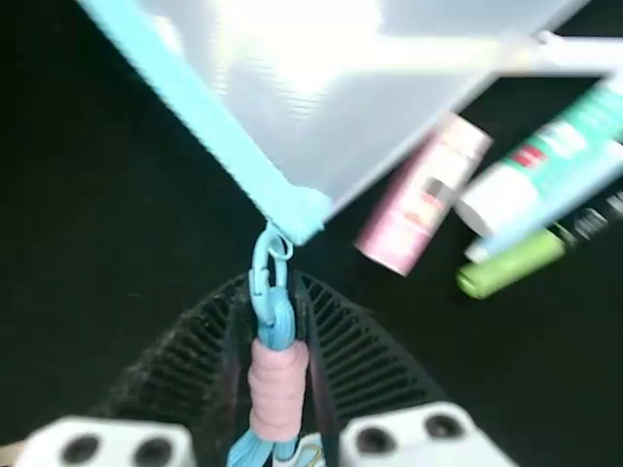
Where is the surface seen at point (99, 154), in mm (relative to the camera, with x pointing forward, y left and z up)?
(155, 72, 26)

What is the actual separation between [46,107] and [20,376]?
3.88 inches

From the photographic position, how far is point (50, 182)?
0.503 feet

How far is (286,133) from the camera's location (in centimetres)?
16.4

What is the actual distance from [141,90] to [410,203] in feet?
0.338

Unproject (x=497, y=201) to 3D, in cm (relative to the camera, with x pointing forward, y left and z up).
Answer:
(16.5, -7.1, 1.0)

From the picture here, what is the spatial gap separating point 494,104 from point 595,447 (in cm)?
17.6

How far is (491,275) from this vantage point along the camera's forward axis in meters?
0.176

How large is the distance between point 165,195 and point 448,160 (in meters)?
0.103

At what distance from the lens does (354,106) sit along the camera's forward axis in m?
0.166

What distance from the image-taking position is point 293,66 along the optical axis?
0.161 meters

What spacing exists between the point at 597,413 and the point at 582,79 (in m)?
0.157

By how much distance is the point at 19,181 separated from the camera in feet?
0.498

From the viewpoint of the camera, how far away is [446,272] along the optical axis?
7.29 inches

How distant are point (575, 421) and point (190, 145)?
8.54 inches

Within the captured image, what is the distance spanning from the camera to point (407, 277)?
0.183 metres

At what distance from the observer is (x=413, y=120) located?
0.560ft

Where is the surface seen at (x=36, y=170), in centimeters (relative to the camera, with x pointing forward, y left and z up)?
(15.2, 9.3, 2.0)
